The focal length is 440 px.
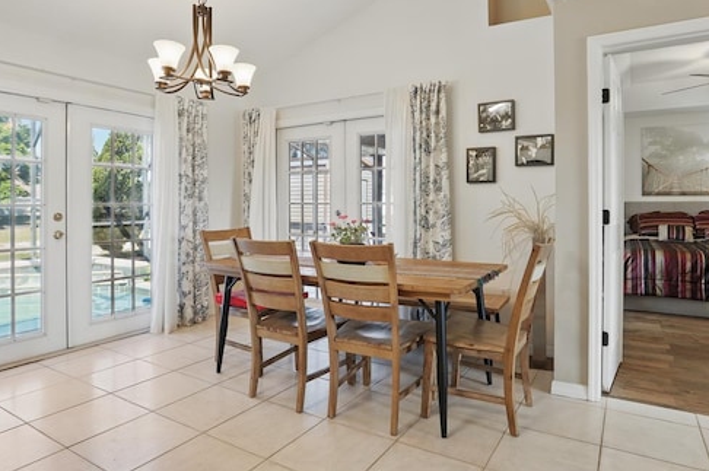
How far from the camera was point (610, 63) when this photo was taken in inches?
100

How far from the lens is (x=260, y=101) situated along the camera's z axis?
4838 mm

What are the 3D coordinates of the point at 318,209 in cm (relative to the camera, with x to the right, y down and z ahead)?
(-36, -28, 459)

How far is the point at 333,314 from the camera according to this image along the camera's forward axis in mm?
2425

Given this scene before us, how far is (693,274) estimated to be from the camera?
4.15 meters

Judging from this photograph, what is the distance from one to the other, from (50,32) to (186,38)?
94cm

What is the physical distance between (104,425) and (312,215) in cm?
263

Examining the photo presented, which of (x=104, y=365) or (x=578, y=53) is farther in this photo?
(x=104, y=365)

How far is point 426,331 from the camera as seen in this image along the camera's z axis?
243 centimetres

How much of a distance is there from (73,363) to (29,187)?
4.41ft

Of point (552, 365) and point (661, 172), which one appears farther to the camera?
point (661, 172)

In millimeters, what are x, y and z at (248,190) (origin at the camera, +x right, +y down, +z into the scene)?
(-1126, -496, 4833)

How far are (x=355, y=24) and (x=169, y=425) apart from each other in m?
3.57

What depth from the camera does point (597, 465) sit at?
6.30 feet

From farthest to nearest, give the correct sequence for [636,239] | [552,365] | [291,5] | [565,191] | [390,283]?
[636,239], [291,5], [552,365], [565,191], [390,283]

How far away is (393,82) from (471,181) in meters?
1.18

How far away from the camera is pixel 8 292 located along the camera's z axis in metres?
3.39

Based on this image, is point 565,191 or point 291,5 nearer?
point 565,191

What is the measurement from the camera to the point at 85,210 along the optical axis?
374cm

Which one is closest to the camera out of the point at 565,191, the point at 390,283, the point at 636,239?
the point at 390,283

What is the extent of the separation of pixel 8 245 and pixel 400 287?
2956 mm

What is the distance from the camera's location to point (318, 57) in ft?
14.4

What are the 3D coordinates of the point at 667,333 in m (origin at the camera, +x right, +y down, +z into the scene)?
(2.76, 0.86, 3.76)
